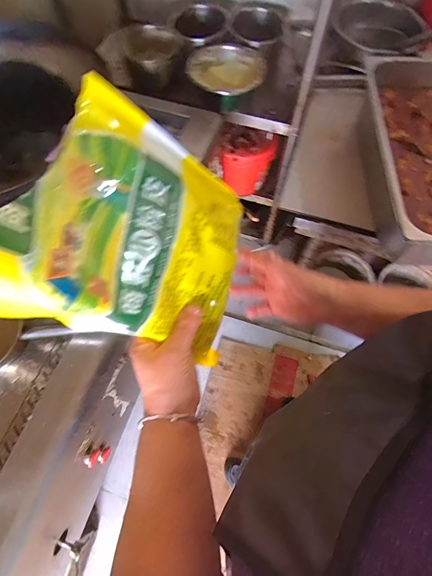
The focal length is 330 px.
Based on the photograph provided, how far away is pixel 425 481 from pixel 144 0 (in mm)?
1585

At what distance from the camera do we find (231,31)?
1010 millimetres

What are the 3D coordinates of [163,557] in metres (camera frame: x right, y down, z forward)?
(-0.042, 0.219, 0.264)

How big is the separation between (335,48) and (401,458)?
1083 mm

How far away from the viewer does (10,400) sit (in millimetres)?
621

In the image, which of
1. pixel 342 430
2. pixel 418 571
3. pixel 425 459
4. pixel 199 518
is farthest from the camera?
pixel 199 518

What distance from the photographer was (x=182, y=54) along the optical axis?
38.65 inches

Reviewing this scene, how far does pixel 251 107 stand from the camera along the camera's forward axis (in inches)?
40.94

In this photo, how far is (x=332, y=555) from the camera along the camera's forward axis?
0.157m

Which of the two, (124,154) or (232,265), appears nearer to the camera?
(124,154)

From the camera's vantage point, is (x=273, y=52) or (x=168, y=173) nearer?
(x=168, y=173)

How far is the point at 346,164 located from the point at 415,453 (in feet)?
2.775

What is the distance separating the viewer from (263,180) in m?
1.242

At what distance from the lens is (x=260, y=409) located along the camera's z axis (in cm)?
129.8

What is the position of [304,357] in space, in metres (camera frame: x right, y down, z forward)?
(0.372, 0.291, 1.366)

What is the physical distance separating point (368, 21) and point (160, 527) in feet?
4.272

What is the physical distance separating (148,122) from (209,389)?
1.173 m

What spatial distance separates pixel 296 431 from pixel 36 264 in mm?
211

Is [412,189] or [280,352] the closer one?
[412,189]

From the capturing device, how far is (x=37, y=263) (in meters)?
0.211

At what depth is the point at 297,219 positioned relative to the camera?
2.574 feet

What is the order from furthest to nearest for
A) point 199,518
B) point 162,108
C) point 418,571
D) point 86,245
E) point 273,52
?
point 273,52 > point 162,108 > point 199,518 > point 86,245 > point 418,571

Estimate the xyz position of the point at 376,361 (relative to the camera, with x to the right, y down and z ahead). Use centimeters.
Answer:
(11.6, 5.3, 23.6)
